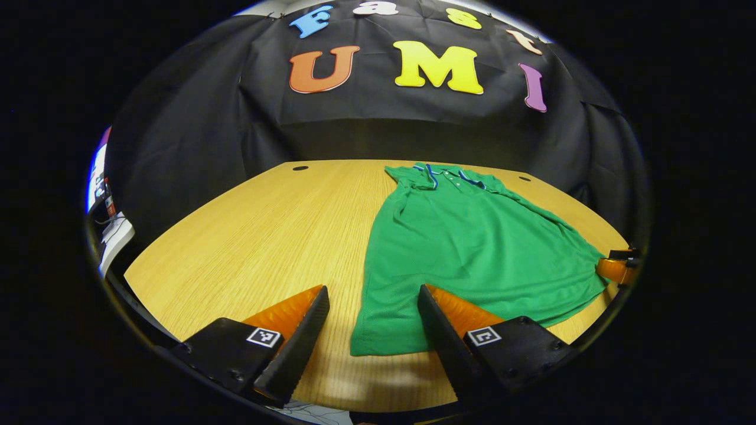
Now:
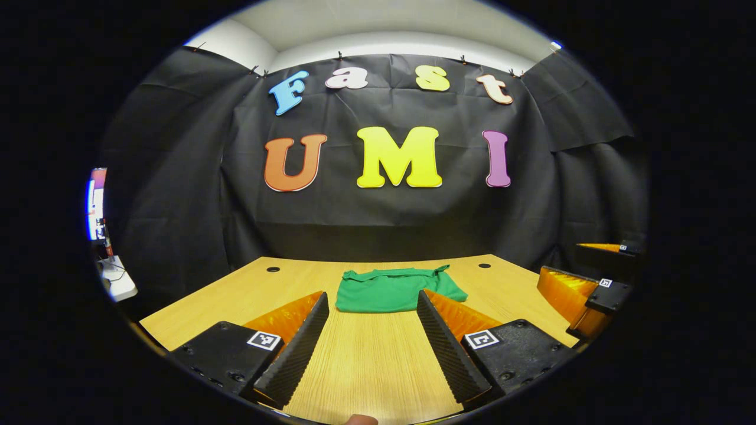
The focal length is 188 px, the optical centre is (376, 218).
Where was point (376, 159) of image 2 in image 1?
[415, 64]
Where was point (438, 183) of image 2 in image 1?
[480, 91]
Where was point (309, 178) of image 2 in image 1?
[341, 78]
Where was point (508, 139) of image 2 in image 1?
[543, 76]
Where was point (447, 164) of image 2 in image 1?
[487, 80]
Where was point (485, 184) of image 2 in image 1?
[524, 103]
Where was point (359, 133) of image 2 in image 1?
[395, 44]
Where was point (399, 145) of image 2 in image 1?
[438, 56]
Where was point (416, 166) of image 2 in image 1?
[456, 74]
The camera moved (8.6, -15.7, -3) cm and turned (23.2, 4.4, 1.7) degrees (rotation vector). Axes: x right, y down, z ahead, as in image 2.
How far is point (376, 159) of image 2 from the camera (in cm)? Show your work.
In image 1: (415, 64)
Lens distortion: too large to triangulate
Estimated depth ≈ 72.1 cm
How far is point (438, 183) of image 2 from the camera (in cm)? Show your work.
In image 1: (480, 91)
Lens distortion: too large to triangulate
Estimated depth ≈ 71.2 cm
